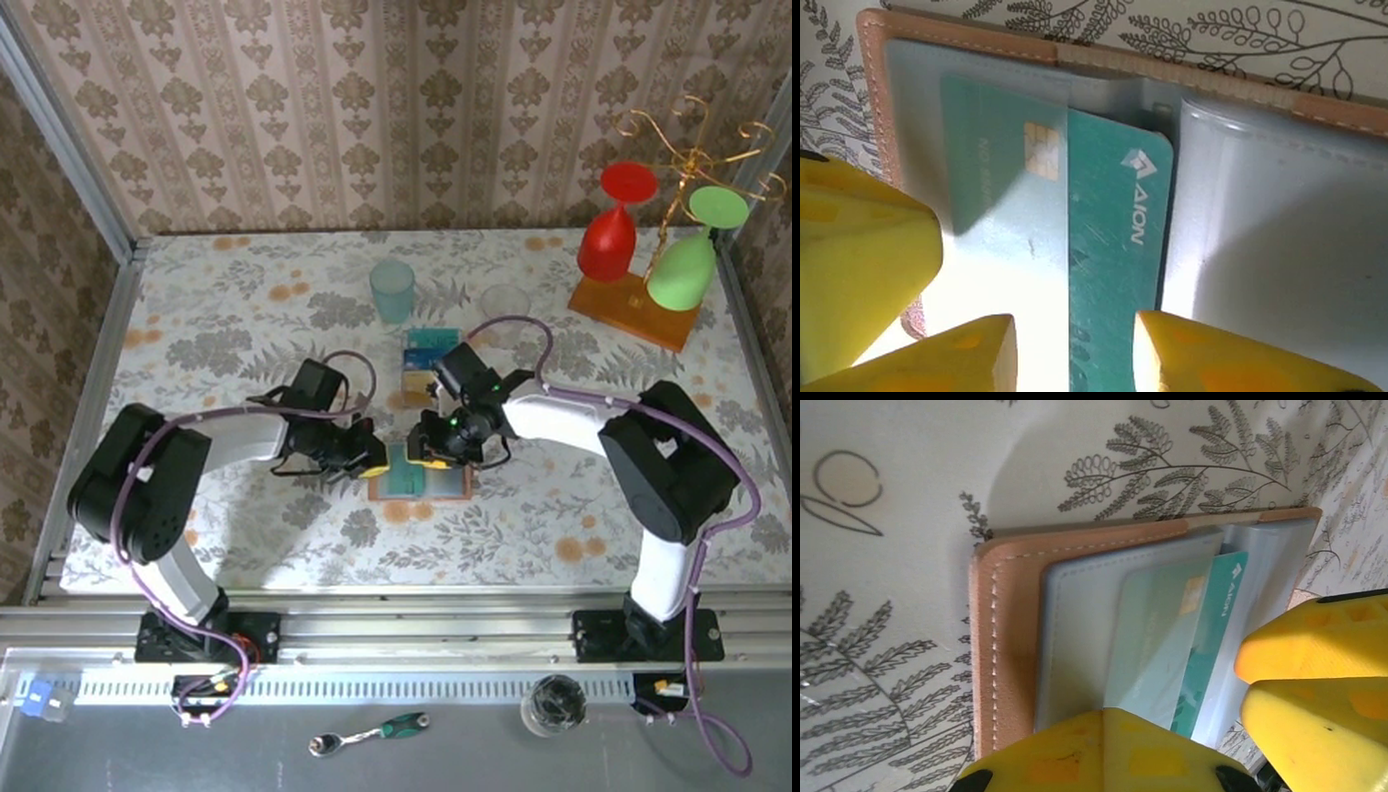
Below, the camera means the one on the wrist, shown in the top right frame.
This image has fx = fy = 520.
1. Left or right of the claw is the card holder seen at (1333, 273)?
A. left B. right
B
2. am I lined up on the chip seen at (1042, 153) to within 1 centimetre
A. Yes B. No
B
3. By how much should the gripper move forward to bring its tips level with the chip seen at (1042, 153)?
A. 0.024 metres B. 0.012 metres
A
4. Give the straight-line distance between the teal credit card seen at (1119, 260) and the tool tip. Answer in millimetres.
18 millimetres
